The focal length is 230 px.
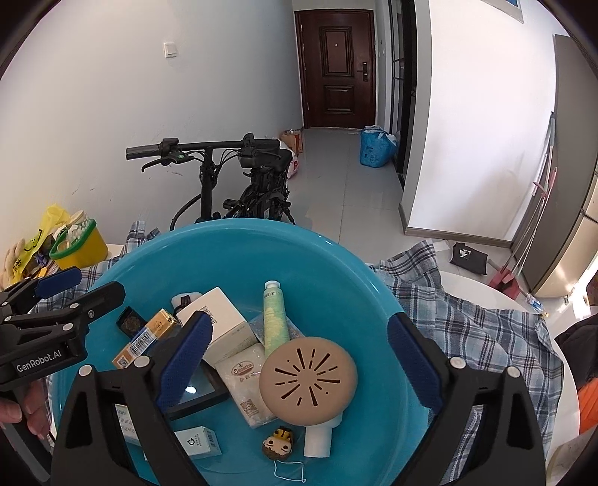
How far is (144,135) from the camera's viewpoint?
0.747 m

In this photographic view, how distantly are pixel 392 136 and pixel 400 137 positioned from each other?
0.700 feet

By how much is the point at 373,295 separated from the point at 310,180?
2.057 metres

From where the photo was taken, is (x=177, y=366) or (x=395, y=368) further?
(x=395, y=368)

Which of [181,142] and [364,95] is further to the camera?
[364,95]

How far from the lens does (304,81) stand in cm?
299.8

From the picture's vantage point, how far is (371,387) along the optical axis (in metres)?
0.147

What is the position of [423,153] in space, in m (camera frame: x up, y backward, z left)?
(0.538, -1.063, -0.702)

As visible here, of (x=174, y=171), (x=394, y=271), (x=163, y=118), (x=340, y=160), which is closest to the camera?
(x=394, y=271)

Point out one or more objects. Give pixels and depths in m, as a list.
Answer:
- teal basin [239, 247]: 0.254 m
- white box [219, 320]: 0.204 m
- tan round slotted disc [308, 380]: 0.164 m

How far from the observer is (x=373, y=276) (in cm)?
18.5

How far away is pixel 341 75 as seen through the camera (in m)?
2.805

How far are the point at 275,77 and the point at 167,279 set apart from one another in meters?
2.667

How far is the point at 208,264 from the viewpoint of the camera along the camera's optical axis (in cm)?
26.3

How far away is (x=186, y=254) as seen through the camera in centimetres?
25.3

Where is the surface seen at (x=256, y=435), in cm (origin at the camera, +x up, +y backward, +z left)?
(-17.7, -16.4, 3.9)

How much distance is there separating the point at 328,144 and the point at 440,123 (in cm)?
209.6

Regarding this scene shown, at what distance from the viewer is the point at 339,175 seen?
7.035 ft
